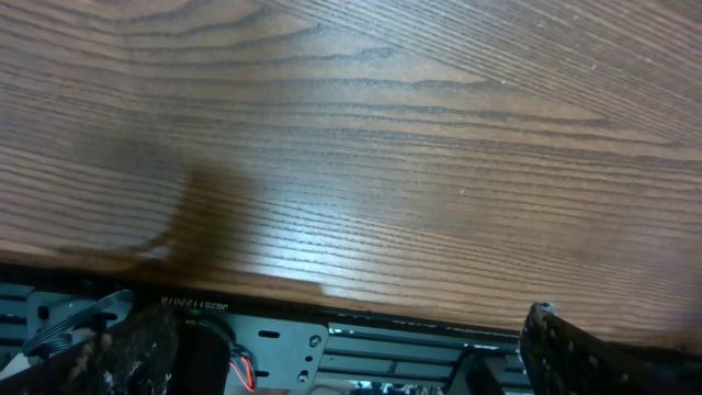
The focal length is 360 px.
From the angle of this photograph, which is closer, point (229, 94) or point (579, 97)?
point (229, 94)

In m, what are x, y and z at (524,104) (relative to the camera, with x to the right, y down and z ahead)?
(0.125, -0.067, 0.256)

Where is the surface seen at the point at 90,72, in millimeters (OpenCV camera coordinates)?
(-153, -73, 206)

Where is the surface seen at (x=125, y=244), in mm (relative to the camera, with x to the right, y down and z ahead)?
(-160, 32, 249)

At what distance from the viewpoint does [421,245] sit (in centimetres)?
28.8

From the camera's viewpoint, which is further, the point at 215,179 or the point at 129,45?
the point at 215,179

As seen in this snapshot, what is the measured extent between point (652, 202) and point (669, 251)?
6.6cm

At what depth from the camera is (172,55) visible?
209 millimetres

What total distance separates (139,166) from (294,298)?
14.9cm

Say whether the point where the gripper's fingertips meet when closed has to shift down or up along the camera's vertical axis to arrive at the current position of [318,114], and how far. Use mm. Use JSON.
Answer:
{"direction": "up", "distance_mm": 89}

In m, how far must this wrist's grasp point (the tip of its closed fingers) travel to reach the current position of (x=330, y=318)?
0.20

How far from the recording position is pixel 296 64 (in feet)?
0.73

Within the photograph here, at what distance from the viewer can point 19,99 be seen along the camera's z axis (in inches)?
8.07

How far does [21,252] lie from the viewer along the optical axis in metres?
0.24

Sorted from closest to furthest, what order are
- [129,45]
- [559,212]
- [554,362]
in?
[554,362]
[129,45]
[559,212]

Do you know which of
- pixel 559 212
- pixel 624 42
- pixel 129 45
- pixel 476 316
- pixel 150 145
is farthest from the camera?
pixel 476 316

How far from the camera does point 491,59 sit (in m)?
0.24

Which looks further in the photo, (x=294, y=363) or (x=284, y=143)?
(x=294, y=363)

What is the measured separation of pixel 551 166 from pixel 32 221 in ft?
1.22

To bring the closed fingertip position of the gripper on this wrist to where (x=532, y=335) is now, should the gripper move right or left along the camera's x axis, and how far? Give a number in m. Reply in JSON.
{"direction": "right", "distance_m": 0.047}

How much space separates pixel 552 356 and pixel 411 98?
0.19 meters

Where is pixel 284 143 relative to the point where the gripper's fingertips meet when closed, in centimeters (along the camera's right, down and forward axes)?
(-4.4, -7.1, 14.4)

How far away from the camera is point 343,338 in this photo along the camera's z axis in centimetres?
28.9

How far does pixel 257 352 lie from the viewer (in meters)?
0.27

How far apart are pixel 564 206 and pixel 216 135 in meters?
0.28

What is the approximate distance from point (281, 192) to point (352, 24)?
119mm

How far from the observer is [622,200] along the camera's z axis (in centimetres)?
30.3
